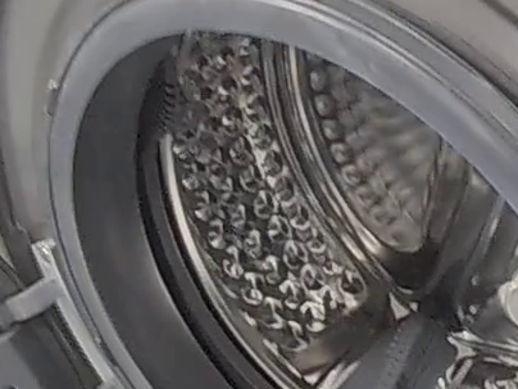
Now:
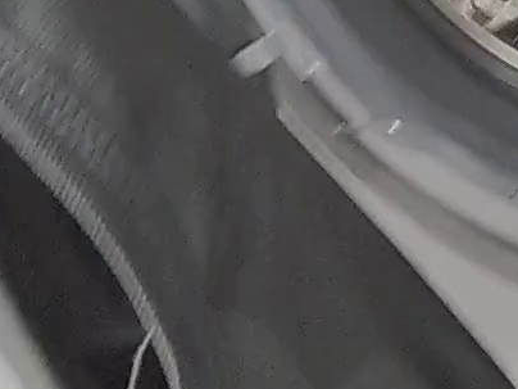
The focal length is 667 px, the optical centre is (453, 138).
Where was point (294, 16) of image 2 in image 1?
[121, 377]
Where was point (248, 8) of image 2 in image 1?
[87, 363]
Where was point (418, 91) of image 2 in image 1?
out of view
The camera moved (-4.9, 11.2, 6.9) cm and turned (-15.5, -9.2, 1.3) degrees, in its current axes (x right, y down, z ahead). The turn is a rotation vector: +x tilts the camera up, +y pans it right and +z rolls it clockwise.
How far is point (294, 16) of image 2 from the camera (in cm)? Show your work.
In image 1: (121, 377)
Lens distortion: too large to triangulate
Estimated depth ≈ 36.5 cm
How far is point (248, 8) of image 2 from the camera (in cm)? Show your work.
In image 1: (87, 363)
Lens distortion: too large to triangulate
Estimated depth ≈ 37.5 cm
